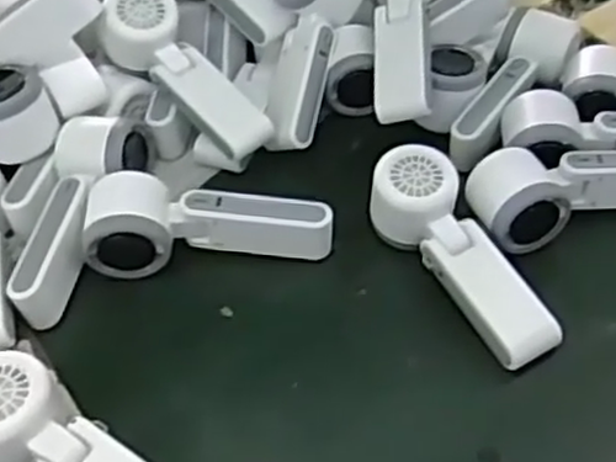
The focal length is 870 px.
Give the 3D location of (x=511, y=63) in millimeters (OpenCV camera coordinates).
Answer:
(161, -133, 673)

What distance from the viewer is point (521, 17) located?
691 millimetres

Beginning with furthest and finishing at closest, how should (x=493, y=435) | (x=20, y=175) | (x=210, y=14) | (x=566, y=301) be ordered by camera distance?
(x=210, y=14) → (x=20, y=175) → (x=566, y=301) → (x=493, y=435)

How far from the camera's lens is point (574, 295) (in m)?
0.574

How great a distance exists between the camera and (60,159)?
0.639m

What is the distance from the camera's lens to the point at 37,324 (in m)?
0.582

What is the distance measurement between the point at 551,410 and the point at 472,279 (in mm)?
93

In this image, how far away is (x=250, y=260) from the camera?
62.5 centimetres

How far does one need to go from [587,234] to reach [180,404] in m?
0.301

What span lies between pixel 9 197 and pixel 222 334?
17.9 centimetres

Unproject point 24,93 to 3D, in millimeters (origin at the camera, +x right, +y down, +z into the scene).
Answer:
(-199, -98, 617)

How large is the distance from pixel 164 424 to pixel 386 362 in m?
0.140

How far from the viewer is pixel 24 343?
579 mm

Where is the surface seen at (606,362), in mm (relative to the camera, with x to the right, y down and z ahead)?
(184, 81, 532)

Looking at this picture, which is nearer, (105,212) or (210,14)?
(105,212)

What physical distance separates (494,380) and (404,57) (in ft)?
0.805

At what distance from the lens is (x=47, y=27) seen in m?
0.640

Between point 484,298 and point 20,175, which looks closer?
point 484,298

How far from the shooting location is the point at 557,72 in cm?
67.5

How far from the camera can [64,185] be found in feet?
1.998

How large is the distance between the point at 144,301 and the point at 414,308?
0.607 ft

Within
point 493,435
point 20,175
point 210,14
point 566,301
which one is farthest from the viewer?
point 210,14

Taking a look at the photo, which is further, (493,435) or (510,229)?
(510,229)
